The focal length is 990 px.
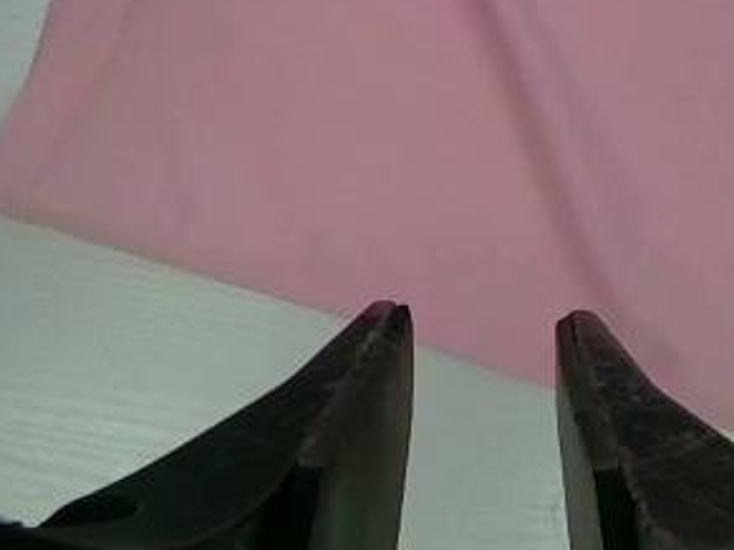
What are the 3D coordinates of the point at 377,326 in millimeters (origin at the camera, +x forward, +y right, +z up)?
(135, 2, -7)

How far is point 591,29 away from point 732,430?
149 millimetres

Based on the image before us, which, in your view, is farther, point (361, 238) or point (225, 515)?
point (361, 238)

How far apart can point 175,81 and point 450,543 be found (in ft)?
0.590

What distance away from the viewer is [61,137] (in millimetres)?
334

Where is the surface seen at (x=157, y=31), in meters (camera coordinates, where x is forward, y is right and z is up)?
(0.330, -0.067, 0.079)

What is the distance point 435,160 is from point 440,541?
0.426 ft

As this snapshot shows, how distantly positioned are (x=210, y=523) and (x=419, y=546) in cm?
28.0

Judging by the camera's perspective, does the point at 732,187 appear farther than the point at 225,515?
Yes

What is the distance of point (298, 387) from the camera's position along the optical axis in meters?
0.112

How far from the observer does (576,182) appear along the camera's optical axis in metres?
0.330

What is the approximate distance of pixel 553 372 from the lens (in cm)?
33.6

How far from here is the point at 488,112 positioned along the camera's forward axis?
0.329m

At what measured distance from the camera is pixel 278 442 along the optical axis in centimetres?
9.5

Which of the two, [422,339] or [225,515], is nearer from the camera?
[225,515]

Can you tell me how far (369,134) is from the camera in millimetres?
331

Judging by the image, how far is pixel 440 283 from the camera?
0.335 meters

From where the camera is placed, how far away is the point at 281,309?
1.106ft

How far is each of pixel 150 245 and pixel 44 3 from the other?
0.277ft

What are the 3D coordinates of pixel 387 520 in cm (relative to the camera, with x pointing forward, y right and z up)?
(13.5, 0.3, -3.3)

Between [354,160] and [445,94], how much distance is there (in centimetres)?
3.7
